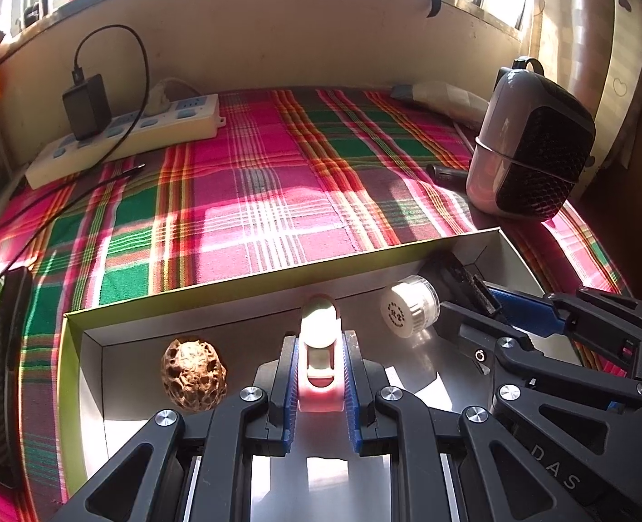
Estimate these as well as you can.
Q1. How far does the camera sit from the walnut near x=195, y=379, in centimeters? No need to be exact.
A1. 9 centimeters

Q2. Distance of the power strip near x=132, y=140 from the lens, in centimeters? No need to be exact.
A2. 21 centimeters

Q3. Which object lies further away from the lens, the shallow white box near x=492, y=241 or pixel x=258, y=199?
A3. Pixel x=258, y=199

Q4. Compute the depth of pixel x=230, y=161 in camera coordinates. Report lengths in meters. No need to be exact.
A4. 0.22 meters

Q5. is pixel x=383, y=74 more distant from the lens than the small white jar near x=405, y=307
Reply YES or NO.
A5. YES

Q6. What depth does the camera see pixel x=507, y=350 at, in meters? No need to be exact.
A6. 0.08 meters

